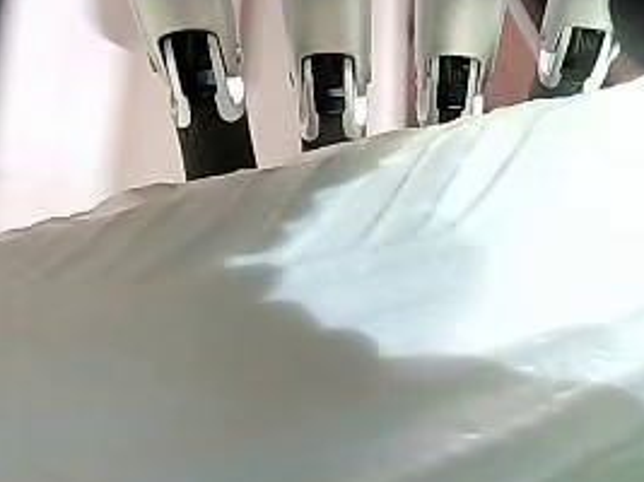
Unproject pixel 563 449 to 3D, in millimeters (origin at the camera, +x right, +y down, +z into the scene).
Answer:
(34, 30, 104)

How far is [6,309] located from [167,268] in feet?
0.075

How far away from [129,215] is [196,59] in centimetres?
3.3

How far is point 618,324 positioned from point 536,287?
0.013 metres

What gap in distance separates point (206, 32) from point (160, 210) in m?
0.034

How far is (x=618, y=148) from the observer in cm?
12.0

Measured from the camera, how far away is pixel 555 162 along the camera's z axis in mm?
118

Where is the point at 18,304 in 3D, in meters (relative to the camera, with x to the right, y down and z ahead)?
(-0.043, 0.009, 0.112)

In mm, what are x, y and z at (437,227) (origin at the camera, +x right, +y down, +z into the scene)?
(18, -2, 115)

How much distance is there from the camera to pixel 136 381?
107 mm

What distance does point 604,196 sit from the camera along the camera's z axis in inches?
4.60

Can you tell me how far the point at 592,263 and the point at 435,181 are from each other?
2.7cm

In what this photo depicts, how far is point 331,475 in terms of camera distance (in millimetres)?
102

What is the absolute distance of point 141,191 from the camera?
121mm

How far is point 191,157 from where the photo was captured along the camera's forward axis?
0.147 metres

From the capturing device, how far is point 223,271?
0.372 feet

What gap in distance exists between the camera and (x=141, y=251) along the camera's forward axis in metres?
0.114
